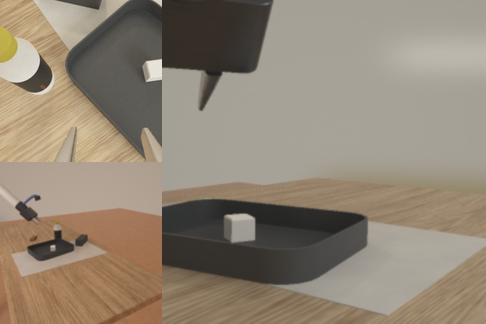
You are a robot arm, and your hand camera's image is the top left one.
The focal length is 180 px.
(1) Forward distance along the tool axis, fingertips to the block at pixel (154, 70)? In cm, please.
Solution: 13.2 cm.
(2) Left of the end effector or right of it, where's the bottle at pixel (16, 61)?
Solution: Left.
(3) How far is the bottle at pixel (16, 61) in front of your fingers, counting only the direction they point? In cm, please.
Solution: 7.0 cm.
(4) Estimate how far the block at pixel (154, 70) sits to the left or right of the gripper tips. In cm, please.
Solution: Right by 7.2 cm.
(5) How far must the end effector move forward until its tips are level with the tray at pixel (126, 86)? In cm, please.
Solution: 13.8 cm.
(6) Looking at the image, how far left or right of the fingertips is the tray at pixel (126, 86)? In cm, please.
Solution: Right by 3.6 cm.
